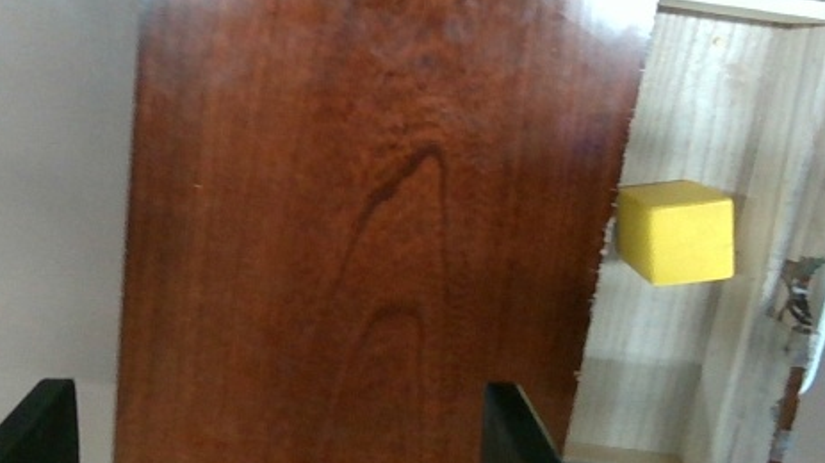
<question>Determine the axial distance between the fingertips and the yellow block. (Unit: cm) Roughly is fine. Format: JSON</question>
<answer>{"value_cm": 24}</answer>
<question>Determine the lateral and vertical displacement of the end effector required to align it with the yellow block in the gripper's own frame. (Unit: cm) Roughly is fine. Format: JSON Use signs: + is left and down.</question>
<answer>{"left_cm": -22, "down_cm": 0}</answer>
